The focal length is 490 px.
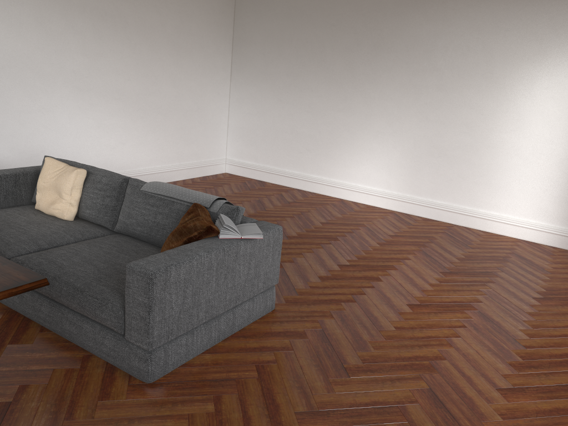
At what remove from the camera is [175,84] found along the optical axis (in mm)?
7037

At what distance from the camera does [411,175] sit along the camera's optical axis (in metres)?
6.71

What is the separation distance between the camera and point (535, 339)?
3.56 m

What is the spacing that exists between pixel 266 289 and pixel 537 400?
1.81 metres

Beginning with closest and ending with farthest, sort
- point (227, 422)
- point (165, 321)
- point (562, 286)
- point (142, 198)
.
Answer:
point (227, 422) → point (165, 321) → point (142, 198) → point (562, 286)

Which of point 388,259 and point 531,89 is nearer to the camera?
point 388,259

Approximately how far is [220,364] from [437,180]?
15.1 feet

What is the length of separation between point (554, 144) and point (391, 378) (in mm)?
4194

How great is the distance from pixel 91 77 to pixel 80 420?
466 cm

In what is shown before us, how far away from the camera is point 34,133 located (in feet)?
17.9

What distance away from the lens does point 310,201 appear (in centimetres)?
698

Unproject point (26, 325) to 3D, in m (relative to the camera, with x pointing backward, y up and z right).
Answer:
(-3.10, -0.64, -1.62)

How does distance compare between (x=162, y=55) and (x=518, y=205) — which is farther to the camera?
(x=162, y=55)

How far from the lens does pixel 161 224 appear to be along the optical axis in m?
3.56

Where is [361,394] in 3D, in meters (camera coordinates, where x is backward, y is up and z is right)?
(-2.73, -0.95, 0.43)

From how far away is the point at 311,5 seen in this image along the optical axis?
23.0 feet

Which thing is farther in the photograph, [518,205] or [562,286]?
[518,205]

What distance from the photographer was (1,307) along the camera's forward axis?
3288mm

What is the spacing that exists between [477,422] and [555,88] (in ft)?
14.7

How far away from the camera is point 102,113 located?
614 centimetres

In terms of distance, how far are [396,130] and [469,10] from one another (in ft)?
5.46

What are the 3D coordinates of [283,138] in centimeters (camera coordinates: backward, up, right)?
(-770, 133, 0)

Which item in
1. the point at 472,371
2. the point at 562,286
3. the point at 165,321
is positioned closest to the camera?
the point at 165,321
